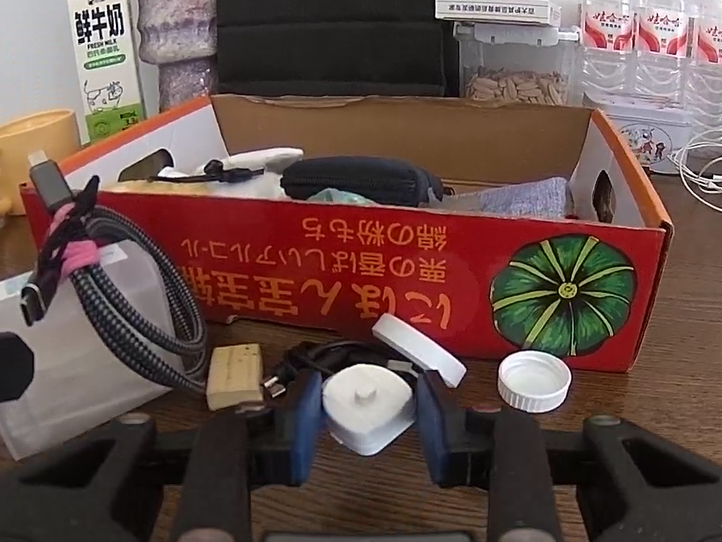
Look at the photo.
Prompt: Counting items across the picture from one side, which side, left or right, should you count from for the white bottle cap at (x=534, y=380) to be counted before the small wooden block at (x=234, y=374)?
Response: right

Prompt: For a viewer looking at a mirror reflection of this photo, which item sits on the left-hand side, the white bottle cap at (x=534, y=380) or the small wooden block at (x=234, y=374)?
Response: the white bottle cap

